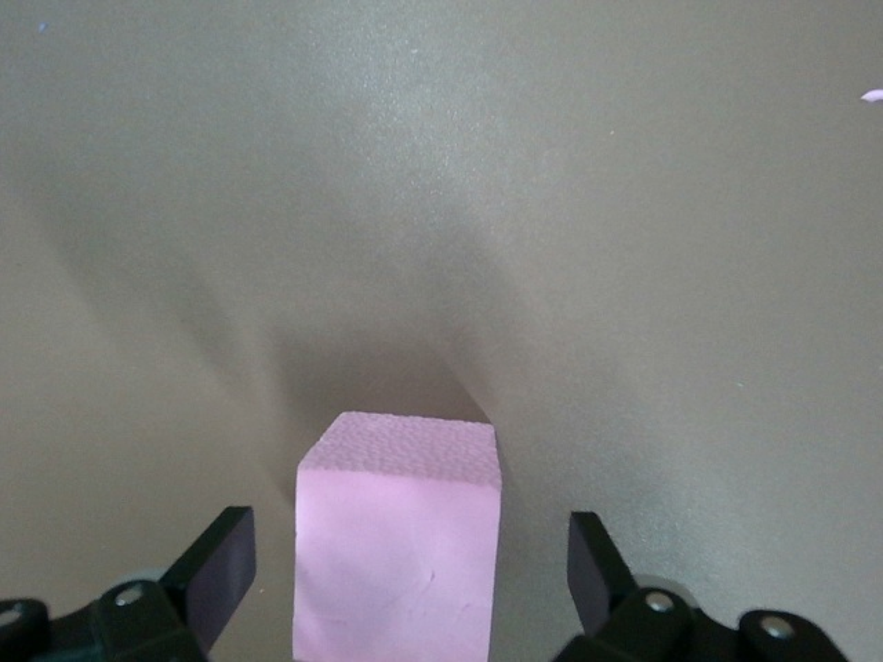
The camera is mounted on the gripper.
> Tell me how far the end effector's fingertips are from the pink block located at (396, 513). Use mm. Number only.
15
